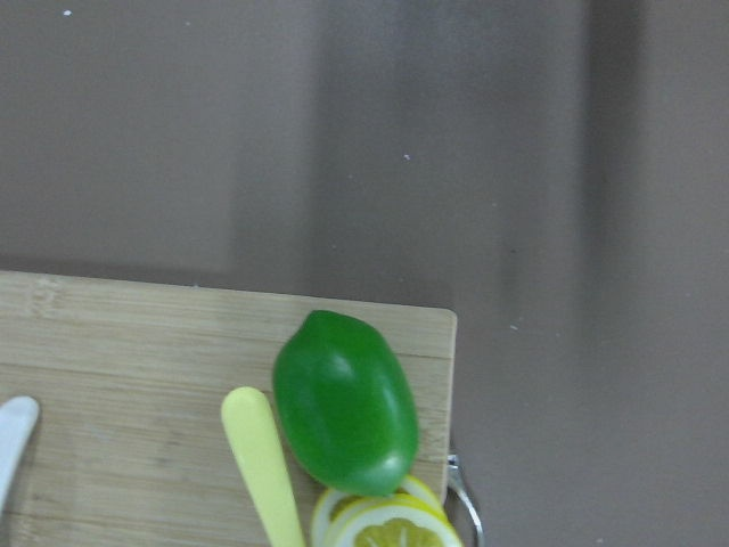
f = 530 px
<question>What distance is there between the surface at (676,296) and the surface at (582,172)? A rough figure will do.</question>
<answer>7 cm</answer>
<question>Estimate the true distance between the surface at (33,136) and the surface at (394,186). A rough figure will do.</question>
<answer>18 cm</answer>
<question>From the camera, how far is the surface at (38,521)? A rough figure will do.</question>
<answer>24 cm</answer>
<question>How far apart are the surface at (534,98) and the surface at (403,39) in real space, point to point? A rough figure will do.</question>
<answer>7 cm</answer>
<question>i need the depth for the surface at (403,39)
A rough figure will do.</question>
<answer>25 cm</answer>
